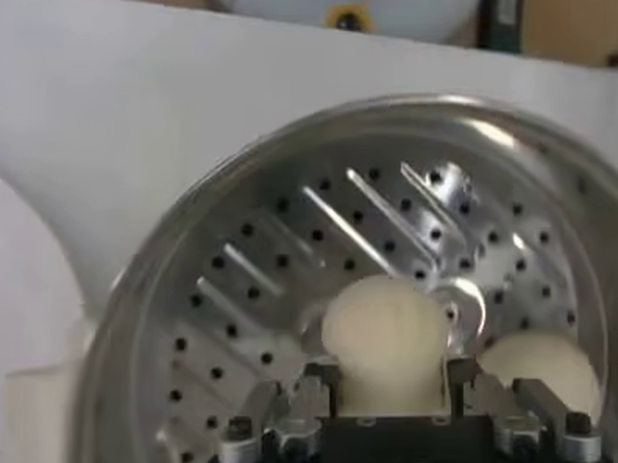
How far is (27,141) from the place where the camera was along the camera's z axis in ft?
1.322

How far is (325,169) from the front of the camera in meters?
0.276

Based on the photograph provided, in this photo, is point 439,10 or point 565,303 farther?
point 439,10

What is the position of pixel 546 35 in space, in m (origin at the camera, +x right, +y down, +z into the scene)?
(0.570, -0.471, 1.188)

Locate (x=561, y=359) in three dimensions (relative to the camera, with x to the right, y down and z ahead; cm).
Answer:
(14.0, 7.1, 26.9)

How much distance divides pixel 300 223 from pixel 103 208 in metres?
0.202

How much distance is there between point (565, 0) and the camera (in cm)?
118.6

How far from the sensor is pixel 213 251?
0.273m

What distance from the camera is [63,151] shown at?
406 millimetres

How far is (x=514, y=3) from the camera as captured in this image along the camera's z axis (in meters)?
1.098

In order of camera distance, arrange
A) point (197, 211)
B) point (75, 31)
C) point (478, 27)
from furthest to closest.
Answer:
point (478, 27), point (75, 31), point (197, 211)

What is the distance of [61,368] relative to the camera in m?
0.226

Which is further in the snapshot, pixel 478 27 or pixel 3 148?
pixel 478 27

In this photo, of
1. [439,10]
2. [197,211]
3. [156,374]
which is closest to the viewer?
[197,211]

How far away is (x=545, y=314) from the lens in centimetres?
29.8

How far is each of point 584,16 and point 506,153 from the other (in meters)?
1.184

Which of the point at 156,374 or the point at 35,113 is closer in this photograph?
the point at 156,374

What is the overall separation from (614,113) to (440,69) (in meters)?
0.172

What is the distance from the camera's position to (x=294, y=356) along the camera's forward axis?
0.283 meters

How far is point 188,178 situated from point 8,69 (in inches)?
5.66

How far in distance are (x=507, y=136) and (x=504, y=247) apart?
2.76 inches

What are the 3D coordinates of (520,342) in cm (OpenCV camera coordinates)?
(12.1, 6.3, 28.0)

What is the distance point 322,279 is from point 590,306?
16.6 cm
